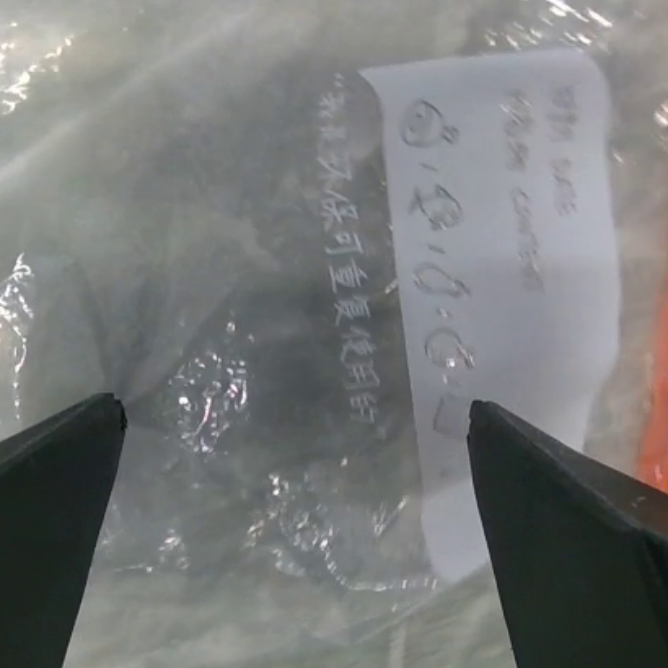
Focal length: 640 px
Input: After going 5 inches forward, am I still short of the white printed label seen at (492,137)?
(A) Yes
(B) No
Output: (B)
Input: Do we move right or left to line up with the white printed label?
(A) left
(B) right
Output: (B)
